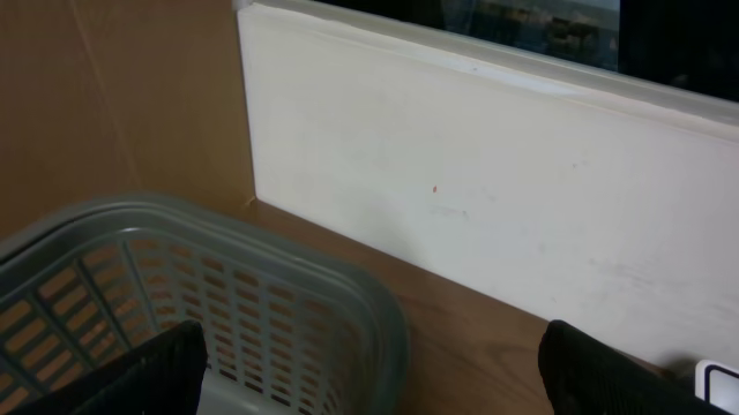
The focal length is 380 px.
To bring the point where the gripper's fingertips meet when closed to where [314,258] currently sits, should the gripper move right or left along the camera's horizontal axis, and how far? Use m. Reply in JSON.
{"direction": "left", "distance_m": 0.044}

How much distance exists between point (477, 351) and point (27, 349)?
1.701 feet

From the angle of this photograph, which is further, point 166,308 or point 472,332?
point 472,332

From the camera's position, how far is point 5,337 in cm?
27.0

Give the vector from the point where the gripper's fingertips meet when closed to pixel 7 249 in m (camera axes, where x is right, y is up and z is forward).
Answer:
(-0.260, 0.004, 0.170)

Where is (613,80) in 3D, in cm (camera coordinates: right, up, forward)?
(28.3, 15.1, 43.5)

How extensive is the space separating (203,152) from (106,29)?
0.715 ft

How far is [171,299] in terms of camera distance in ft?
1.227

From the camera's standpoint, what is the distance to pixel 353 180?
25.03 inches

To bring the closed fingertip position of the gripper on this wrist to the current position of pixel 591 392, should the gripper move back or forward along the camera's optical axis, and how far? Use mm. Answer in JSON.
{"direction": "back", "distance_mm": 21}

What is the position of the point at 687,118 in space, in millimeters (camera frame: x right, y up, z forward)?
(338, 97, 398)

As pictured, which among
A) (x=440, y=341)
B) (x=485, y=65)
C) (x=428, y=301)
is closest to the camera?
(x=485, y=65)

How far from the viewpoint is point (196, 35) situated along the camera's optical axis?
49.4cm

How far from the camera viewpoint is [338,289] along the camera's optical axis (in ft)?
0.941

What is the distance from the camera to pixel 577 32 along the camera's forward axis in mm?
449

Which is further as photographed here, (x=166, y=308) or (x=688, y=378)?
(x=688, y=378)

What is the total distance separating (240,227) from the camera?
0.312m

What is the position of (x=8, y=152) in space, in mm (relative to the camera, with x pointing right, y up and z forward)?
(-350, 54, 357)

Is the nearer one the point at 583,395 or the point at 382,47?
the point at 583,395

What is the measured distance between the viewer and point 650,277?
51.0cm

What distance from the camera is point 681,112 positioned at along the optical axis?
398mm

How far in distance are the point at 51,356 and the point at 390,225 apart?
470 millimetres

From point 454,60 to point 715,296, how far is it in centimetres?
46.0

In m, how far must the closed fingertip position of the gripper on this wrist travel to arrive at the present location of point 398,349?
0.166

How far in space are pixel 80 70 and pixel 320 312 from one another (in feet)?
1.169

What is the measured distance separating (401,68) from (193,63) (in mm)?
282

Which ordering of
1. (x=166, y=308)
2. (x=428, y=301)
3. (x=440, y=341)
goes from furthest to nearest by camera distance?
1. (x=428, y=301)
2. (x=440, y=341)
3. (x=166, y=308)
